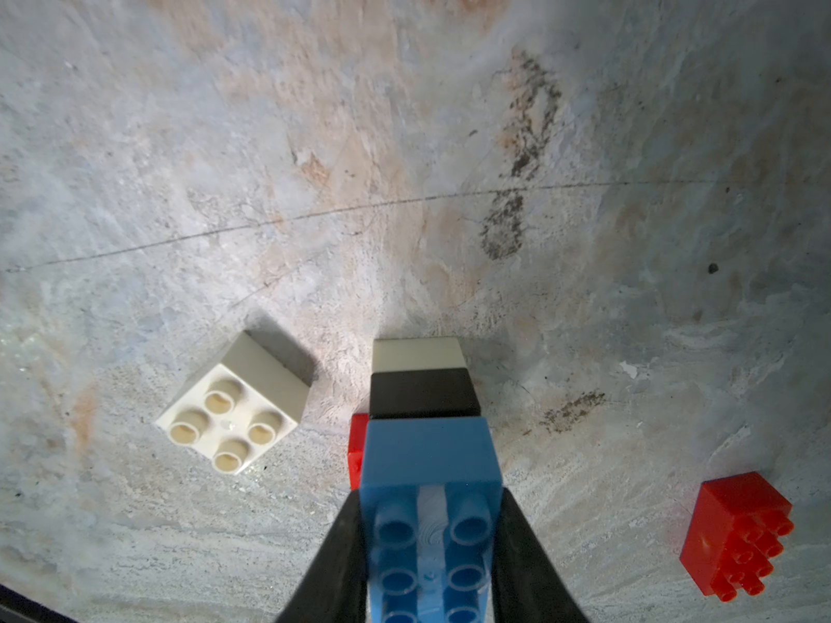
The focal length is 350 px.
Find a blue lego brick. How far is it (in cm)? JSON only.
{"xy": [430, 481], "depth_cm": 8.3}
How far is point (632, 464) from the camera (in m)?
0.17
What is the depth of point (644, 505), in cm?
18.8
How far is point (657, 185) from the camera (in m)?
0.12
